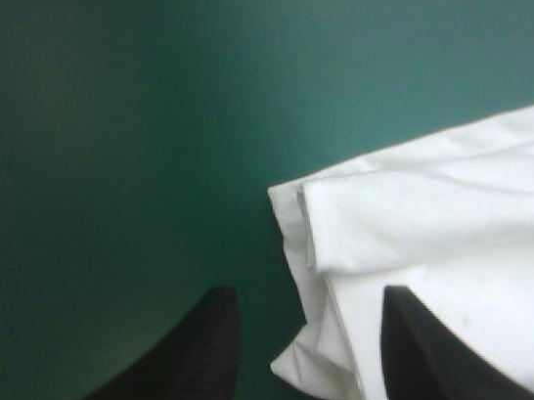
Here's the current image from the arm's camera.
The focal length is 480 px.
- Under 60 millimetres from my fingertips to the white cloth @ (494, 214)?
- No.
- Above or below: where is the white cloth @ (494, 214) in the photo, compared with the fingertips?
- Above.
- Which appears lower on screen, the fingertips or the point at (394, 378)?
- The point at (394, 378).
